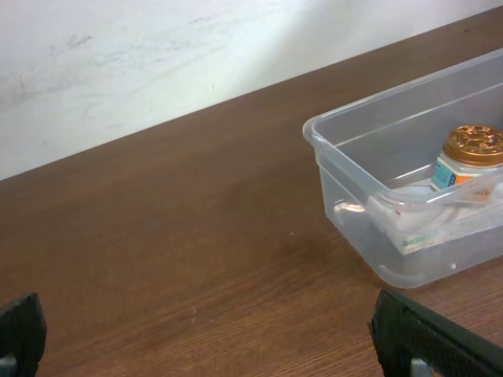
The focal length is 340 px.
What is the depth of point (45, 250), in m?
0.41
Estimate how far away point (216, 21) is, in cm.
55.6
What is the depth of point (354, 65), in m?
0.61
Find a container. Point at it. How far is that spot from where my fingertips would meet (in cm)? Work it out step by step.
Where the fingertips would meet: at (207, 309), depth: about 9.5 cm
Container: at (376, 139), depth: about 31.4 cm
Forward = object depth - fingertip depth = 31.4 - 9.5 = 21.9 cm
Right of the fingertips: about 15.5 cm
Down from the fingertips: about -8.0 cm
Total distance = sqrt(forward^2 + right^2 + down^2) = sqrt(21.9^2 + 15.5^2 + (-8.0)^2) = 28.0 cm
